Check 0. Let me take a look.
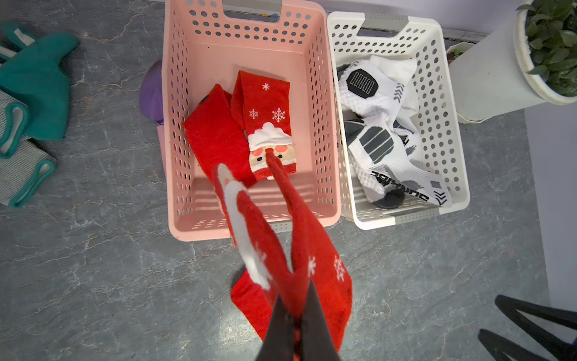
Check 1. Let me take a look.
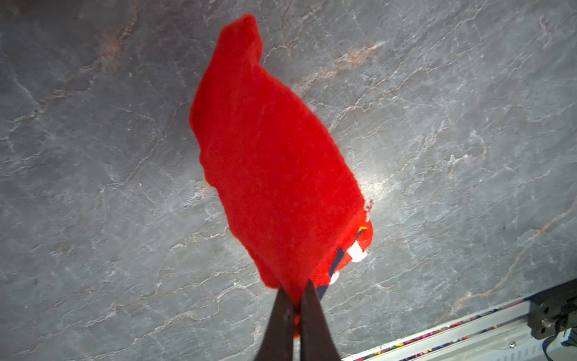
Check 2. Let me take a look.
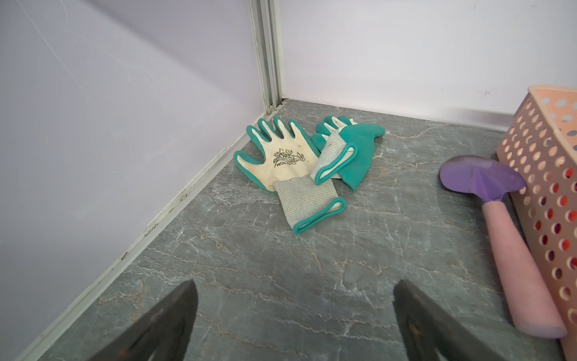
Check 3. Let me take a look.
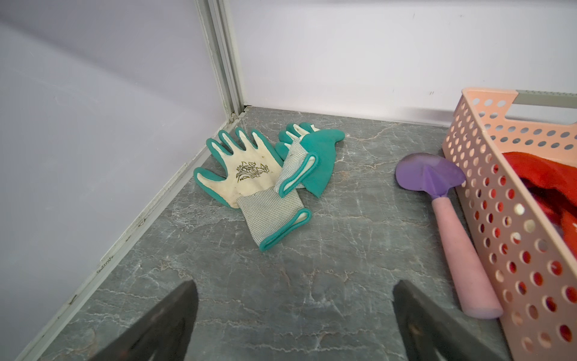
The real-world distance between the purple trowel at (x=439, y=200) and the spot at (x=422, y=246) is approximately fifty millimetres.
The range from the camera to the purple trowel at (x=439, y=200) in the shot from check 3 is two hundred nineteen millimetres.
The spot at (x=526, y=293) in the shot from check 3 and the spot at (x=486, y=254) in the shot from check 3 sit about forty-nine millimetres from each other.
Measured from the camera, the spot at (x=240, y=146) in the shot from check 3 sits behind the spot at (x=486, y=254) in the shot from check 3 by one hundred fifty-seven millimetres.
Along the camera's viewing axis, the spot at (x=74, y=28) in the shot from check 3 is two hundred eleven millimetres out.
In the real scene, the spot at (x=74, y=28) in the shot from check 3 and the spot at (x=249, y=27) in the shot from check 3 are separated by two hundred fifty-nine millimetres, point to point.
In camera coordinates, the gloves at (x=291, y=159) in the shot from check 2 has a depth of two hundred eighty-seven millimetres.
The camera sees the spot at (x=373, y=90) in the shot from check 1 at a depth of one hundred fifty-seven millimetres.
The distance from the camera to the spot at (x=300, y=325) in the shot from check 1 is seventy-two millimetres.
